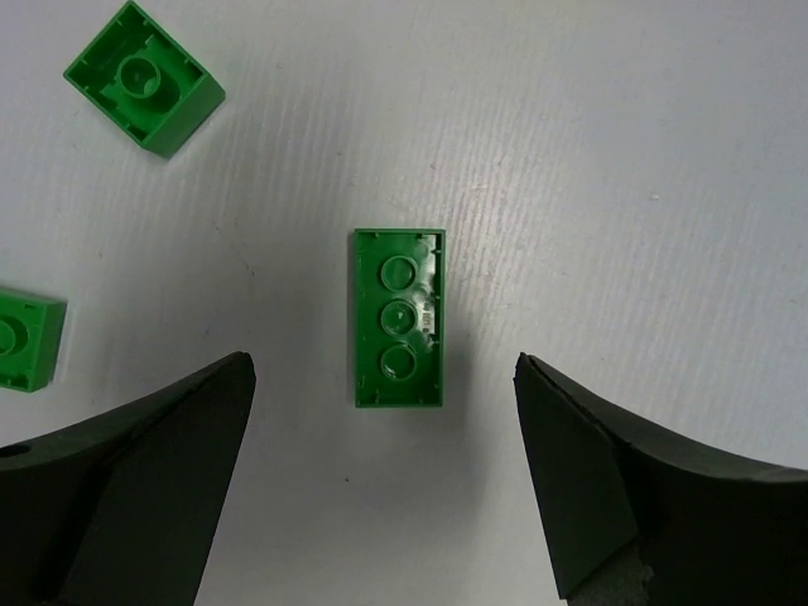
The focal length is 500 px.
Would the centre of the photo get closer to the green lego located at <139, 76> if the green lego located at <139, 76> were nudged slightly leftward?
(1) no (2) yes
(1) no

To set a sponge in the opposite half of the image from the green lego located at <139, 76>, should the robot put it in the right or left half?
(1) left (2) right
(2) right

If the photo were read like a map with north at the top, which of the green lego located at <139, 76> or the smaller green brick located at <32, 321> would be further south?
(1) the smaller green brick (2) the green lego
(1) the smaller green brick

